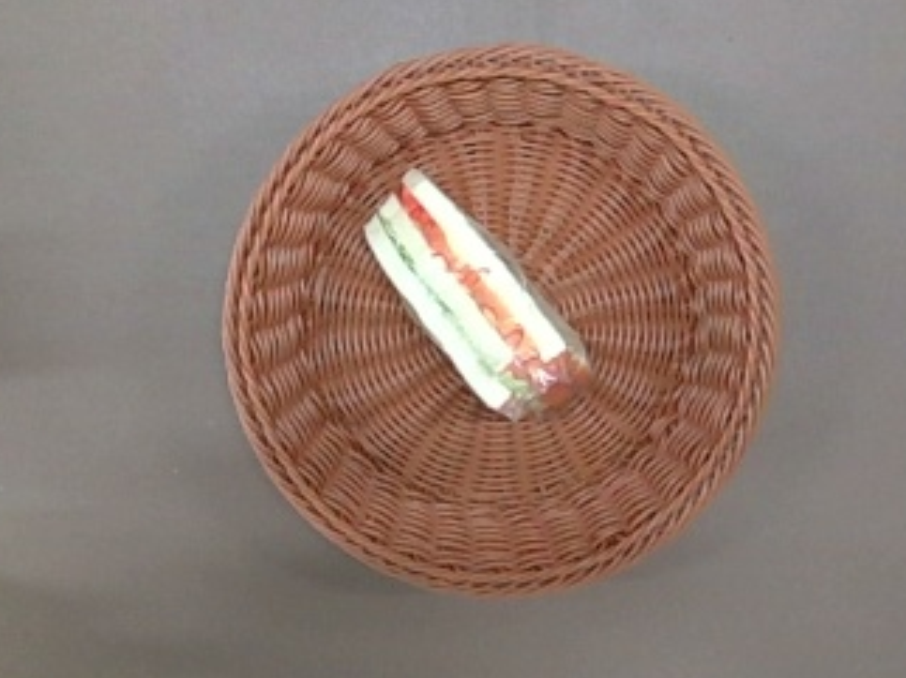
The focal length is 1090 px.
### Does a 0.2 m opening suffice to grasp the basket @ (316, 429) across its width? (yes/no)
no

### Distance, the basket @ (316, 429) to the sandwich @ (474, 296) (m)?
0.144 m

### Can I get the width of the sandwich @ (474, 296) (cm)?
5.5 cm

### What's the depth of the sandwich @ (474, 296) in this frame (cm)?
52.6 cm

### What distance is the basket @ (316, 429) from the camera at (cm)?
61.7 cm

